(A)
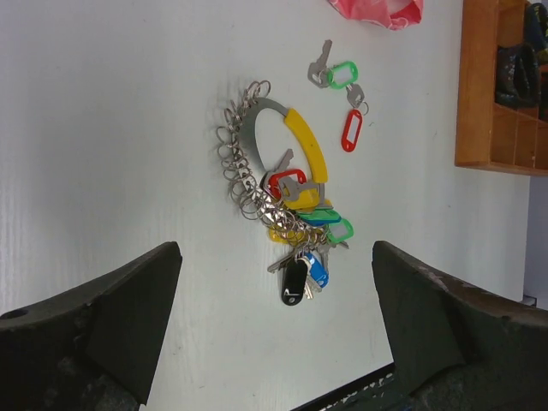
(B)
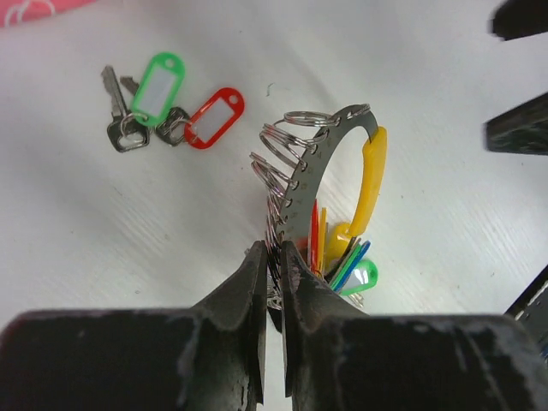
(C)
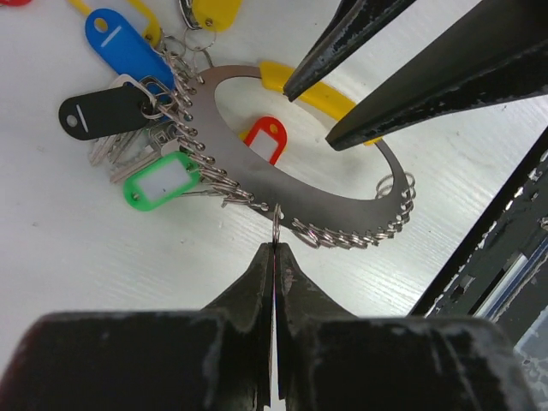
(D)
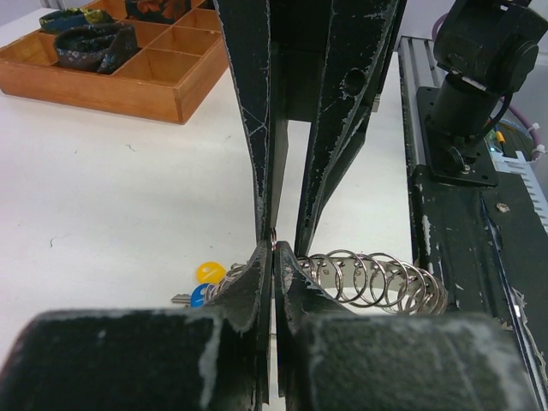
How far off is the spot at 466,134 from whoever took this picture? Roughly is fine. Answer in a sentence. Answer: The distance from the camera to the spot at 466,134 is 0.38 m.
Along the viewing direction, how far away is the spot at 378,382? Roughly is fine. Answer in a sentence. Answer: The spot at 378,382 is at a depth of 0.03 m.
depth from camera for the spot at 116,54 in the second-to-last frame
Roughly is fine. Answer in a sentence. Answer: From the lens, the spot at 116,54 in the second-to-last frame is about 0.16 m away.
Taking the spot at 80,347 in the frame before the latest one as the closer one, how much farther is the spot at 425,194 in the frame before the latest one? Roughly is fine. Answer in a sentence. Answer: The spot at 425,194 in the frame before the latest one sits deeper in the scene than the spot at 80,347 in the frame before the latest one, by 0.21 m.
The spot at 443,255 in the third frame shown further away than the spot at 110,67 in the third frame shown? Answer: yes
